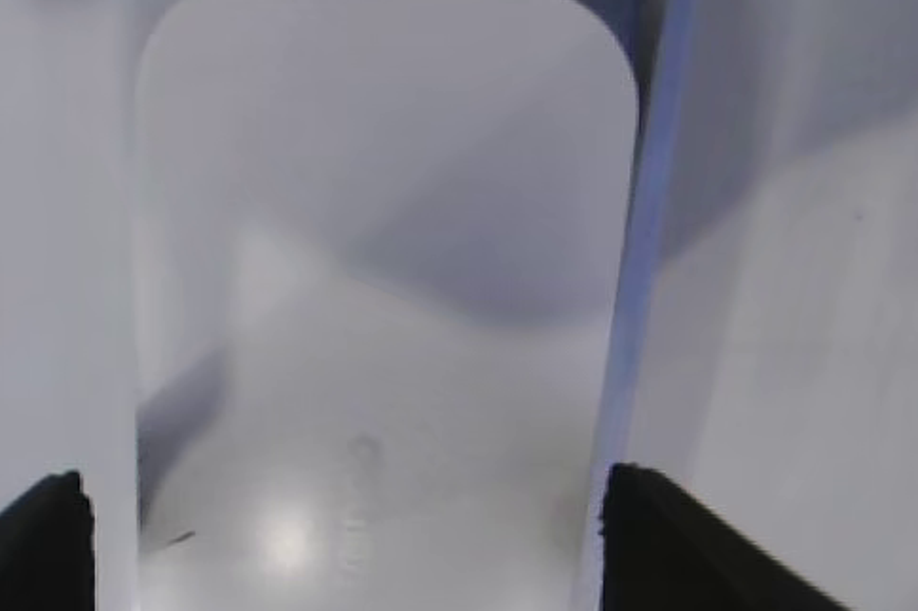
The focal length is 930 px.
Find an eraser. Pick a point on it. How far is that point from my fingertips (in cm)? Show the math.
Where the fingertips would meet: at (342, 528), depth ~ 12.1 cm
Eraser: at (376, 388), depth ~ 12.4 cm
Forward = object depth - fingertip depth = 12.4 - 12.1 = 0.3 cm
Right of the fingertips ~ 0.5 cm
Down from the fingertips ~ -1.8 cm
Distance = sqrt(forward**2 + right**2 + down**2) = sqrt(0.3**2 + 0.5**2 + (-1.8)**2) = 1.9 cm
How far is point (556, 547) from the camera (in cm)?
13.1
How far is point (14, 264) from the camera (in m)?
0.16
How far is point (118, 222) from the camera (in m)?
0.15
